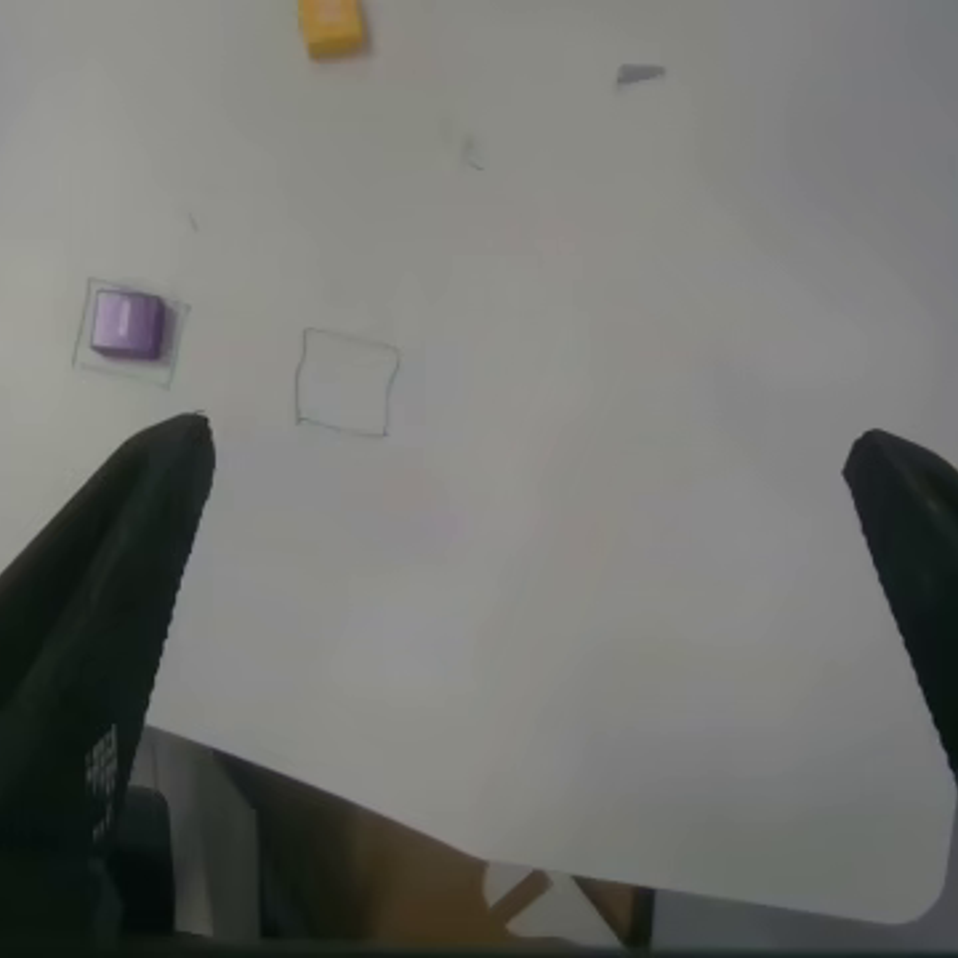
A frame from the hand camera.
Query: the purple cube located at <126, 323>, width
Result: 3.3 centimetres
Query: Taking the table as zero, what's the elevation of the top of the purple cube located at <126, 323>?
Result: 1.6 centimetres
